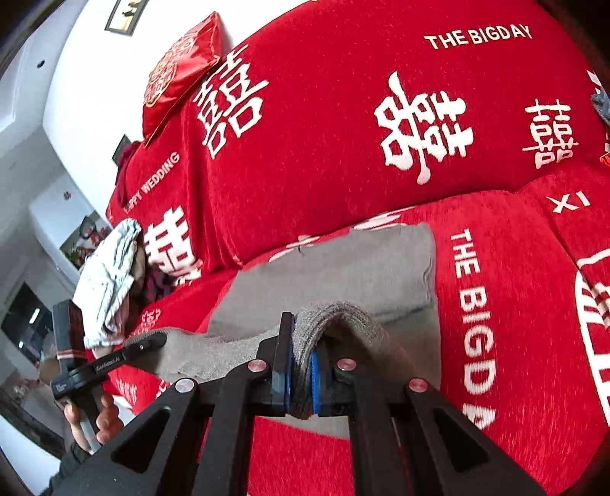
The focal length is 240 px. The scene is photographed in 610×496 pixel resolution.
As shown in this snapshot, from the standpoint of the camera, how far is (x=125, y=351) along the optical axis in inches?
7.67

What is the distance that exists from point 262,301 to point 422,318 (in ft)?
0.92

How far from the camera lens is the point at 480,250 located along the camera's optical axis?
253mm

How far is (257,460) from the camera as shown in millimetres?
194

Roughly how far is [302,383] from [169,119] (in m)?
0.79

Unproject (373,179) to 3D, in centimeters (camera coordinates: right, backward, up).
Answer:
(14.2, -41.2, 15.4)

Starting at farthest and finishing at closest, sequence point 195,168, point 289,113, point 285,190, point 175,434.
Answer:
point 195,168
point 285,190
point 289,113
point 175,434

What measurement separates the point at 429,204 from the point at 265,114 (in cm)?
38.9

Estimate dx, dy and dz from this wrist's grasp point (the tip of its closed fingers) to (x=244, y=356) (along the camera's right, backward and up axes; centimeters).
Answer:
(-4.4, -4.0, -3.8)

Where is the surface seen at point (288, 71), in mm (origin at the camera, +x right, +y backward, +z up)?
(-23, -370, 390)

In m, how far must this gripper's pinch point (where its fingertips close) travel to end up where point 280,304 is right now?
0.27

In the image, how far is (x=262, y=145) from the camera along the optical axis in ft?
1.52

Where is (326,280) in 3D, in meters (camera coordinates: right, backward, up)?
(0.044, -0.379, -0.033)

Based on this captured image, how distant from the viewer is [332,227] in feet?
1.71

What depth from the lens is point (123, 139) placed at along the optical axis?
34.44 inches

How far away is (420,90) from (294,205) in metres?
0.36

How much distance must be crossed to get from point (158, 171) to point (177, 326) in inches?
20.60

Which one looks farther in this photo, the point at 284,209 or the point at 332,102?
the point at 284,209

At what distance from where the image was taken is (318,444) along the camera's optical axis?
18.4cm

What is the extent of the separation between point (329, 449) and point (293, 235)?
46.8 centimetres

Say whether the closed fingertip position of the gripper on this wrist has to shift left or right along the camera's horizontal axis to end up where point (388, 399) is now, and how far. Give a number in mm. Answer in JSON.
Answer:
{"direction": "right", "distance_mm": 28}

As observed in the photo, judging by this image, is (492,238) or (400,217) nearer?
(492,238)

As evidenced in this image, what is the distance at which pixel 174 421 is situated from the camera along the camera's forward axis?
0.05 metres

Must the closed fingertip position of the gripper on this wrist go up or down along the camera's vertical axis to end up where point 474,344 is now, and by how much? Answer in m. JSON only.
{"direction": "down", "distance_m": 0.047}

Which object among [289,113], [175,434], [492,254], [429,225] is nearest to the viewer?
[175,434]

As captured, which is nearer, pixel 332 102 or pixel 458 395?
pixel 458 395

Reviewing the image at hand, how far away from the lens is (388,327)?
0.24 m
